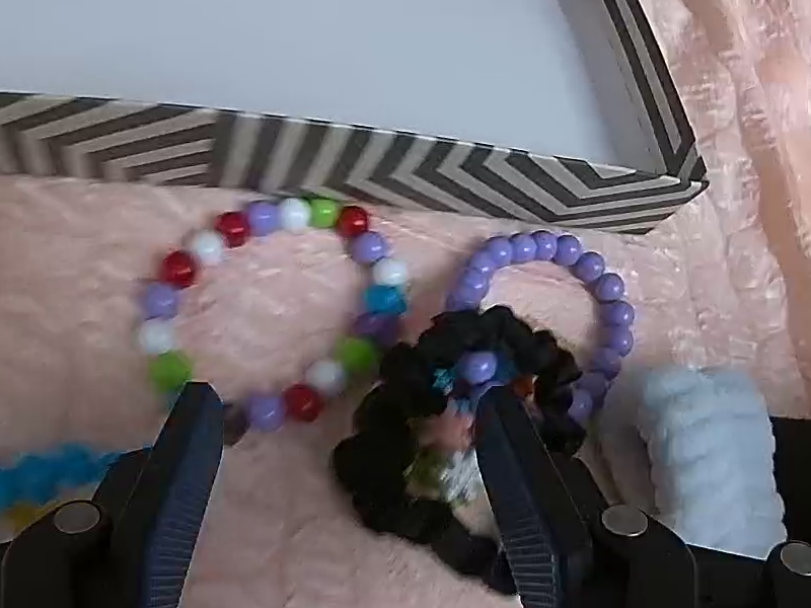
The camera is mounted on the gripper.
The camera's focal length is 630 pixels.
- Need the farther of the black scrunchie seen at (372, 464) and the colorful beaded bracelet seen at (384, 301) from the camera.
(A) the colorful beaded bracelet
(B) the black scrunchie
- A
